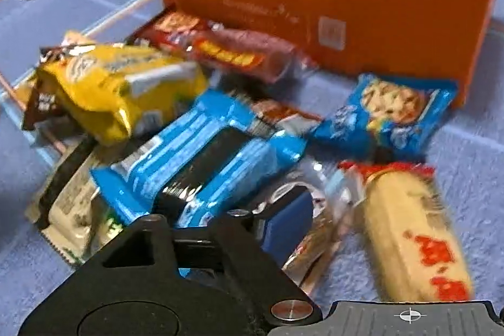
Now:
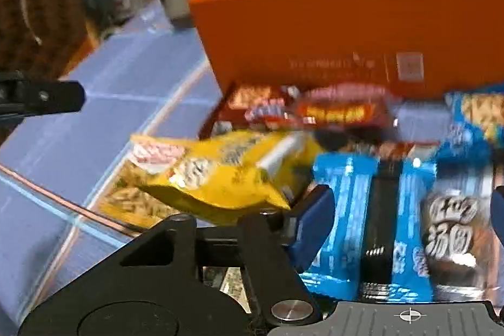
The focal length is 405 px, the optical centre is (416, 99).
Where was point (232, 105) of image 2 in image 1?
[158, 25]
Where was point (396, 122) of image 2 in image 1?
[301, 87]
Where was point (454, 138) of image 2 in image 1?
[337, 118]
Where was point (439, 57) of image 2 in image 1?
[361, 31]
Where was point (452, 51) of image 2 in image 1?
[375, 28]
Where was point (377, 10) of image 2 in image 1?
out of view
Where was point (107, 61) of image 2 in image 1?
out of view
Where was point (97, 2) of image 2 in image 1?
out of view
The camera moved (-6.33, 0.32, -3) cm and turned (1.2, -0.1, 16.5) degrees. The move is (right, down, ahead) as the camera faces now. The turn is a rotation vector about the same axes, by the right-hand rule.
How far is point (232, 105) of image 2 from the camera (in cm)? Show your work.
Match in image 1: (158, 25)
Lens distortion: too large to triangulate
Depth ≈ 29.8 cm
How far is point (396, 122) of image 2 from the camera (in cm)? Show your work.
Match in image 1: (301, 87)
Lens distortion: small
With the camera's turn undone = (301, 87) rotated by (-1.2, 0.1, -16.5) degrees = (304, 128)
Parallax in x = 304 - 396 = -92 px
Pixels from centre = 304 - 416 = -112 px
Depth = (focal length · move right - pixels from centre · move ahead) / parallax = (405 · (-6.33) - (-112) · (-3)) / (-92) = (-2563.65 - 336) / (-92) = -2899.65 / (-92) = 31.5 cm
